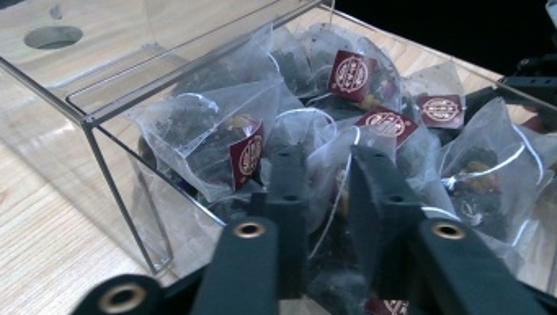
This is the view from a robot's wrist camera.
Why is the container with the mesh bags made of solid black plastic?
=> It isn't black; the container is clear and see-through.
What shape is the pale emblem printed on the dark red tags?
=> Round
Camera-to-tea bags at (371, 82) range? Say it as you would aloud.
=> sixteen centimetres
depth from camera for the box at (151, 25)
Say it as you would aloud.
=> thirty-three centimetres
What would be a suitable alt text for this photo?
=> A robot gripper reaches toward a pile of mesh tea bags with paper tags in a transparent box.
